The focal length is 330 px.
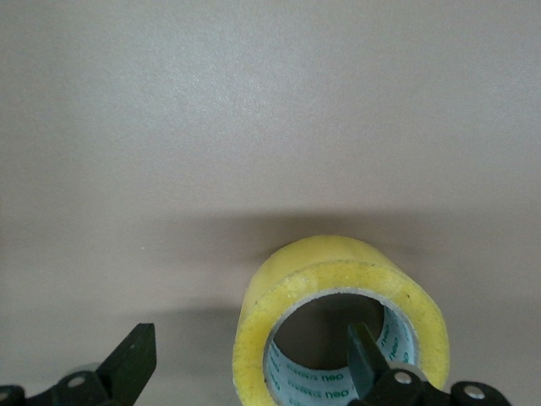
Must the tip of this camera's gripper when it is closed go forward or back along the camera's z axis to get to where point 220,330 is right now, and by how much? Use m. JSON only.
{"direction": "forward", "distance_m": 0.038}

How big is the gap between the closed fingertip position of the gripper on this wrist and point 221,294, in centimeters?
4.2

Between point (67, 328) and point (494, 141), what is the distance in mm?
280

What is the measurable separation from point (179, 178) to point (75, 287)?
93 mm

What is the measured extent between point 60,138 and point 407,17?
0.672 feet

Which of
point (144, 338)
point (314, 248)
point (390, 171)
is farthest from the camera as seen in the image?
point (390, 171)

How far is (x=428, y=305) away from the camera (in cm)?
14.5

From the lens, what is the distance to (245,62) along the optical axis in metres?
0.18

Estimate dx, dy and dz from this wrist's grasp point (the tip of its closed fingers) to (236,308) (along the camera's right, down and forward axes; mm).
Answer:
(-12, 0, 36)

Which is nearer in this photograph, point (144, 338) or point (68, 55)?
point (144, 338)

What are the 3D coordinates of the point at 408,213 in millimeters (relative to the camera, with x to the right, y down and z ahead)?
(80, 4, 194)

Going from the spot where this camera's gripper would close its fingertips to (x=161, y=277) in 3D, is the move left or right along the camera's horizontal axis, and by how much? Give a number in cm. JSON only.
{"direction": "left", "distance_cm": 5.7}

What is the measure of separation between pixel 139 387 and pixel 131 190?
0.10 m

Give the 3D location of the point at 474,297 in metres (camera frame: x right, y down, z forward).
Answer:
(0.125, 0.056, 0.202)

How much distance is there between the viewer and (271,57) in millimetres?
179

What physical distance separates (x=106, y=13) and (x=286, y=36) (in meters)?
0.10

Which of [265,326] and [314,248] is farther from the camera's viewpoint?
[314,248]

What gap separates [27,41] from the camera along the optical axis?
176mm

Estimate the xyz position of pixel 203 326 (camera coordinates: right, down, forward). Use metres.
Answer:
(-0.043, 0.074, 0.202)

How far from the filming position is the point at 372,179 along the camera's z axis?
0.19 m

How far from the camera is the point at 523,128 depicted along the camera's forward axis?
188 mm

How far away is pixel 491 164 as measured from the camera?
19.0cm

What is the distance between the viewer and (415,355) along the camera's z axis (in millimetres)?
154

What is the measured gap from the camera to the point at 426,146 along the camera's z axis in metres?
0.19

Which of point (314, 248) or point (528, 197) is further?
point (528, 197)

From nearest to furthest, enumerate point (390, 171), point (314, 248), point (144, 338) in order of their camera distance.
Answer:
point (144, 338) → point (314, 248) → point (390, 171)
